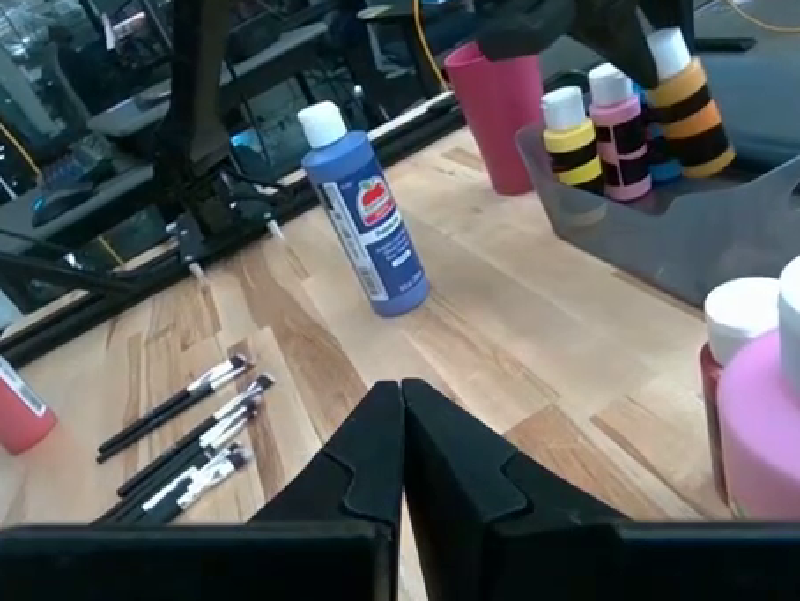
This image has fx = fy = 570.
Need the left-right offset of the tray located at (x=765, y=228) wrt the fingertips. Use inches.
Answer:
right by 7.6 in
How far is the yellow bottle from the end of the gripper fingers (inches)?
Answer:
about 13.7 in
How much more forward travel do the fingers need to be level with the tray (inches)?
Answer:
about 7.2 in
